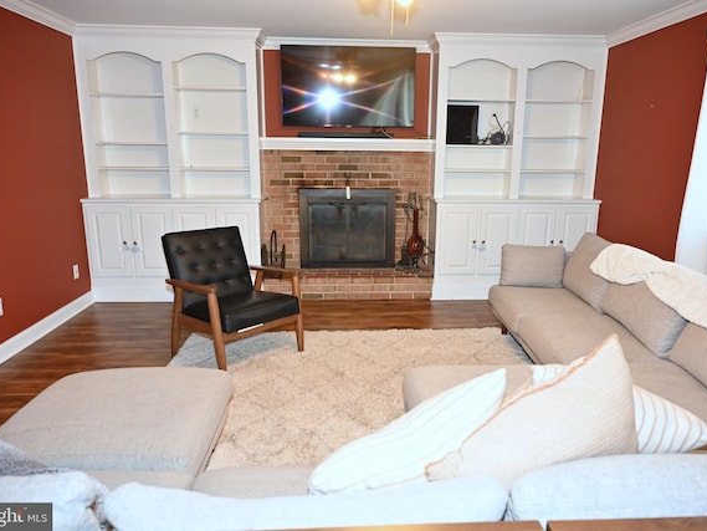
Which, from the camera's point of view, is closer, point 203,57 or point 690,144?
point 690,144

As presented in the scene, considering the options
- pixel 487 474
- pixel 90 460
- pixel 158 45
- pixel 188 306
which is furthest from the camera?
pixel 158 45

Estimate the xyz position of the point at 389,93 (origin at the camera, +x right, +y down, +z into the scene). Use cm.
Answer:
(36, -169, 502)

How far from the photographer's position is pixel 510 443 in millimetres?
1067

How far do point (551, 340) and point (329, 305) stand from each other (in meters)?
2.43

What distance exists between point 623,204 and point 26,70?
16.4ft

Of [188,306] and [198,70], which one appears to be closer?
[188,306]

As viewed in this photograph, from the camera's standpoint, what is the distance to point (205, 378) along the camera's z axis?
223 cm

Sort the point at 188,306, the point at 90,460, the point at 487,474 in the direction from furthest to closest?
the point at 188,306 → the point at 90,460 → the point at 487,474

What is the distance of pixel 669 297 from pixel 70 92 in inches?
191

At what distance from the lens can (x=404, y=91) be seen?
502 cm

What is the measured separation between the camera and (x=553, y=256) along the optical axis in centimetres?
376

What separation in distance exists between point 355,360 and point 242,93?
3025 mm

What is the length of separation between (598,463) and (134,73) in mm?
5256

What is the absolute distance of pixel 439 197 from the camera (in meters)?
5.02

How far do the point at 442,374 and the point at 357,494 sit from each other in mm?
1327

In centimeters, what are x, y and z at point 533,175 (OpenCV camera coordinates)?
(190, -94, 535)

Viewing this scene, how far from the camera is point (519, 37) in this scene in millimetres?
4718

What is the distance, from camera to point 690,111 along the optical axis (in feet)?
11.9

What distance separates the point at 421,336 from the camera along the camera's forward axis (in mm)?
3997

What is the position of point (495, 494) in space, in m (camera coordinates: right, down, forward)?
(0.27, 0.43, 0.96)

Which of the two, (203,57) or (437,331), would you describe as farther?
(203,57)

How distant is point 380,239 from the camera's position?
17.6 feet
